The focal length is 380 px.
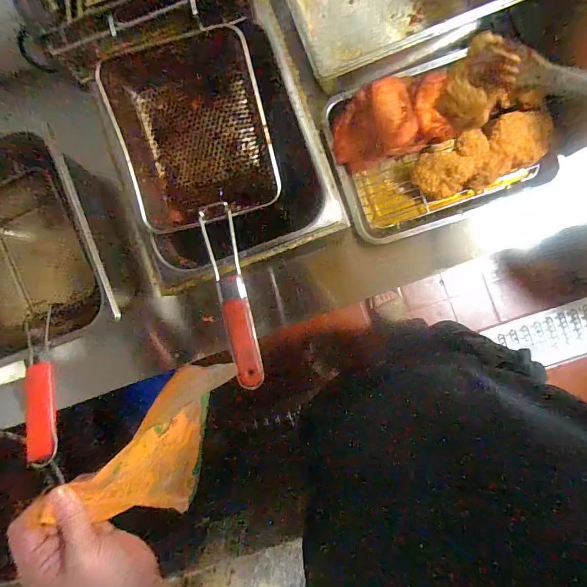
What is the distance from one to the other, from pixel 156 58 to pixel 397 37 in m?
0.408

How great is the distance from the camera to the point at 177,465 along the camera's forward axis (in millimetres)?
514

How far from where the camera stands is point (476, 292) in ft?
4.934

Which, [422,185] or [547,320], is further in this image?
[547,320]

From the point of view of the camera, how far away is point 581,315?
1401mm

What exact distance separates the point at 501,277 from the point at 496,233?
0.172 metres

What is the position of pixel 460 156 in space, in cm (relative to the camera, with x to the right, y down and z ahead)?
(26.1, -21.4, 60.0)

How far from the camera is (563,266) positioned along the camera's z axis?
1359 millimetres

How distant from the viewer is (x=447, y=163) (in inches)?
23.70

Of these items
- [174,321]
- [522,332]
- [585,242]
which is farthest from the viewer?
[522,332]

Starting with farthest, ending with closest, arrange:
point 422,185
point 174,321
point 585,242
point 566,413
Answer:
point 585,242, point 174,321, point 422,185, point 566,413

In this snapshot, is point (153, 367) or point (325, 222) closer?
point (325, 222)

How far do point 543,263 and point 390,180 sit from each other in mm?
1044

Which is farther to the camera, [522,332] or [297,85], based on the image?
[522,332]

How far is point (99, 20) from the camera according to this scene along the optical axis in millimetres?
453

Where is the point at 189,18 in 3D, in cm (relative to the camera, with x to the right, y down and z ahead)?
(-13.3, -35.0, 49.1)

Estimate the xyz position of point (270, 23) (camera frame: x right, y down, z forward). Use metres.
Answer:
(-0.032, -0.365, 0.520)

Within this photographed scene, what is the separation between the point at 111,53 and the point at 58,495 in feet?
1.613

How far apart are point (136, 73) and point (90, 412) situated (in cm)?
52.2

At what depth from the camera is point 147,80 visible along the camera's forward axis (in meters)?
0.503

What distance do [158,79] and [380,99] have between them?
323 millimetres

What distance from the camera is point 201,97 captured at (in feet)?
1.770

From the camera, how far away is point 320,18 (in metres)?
0.666
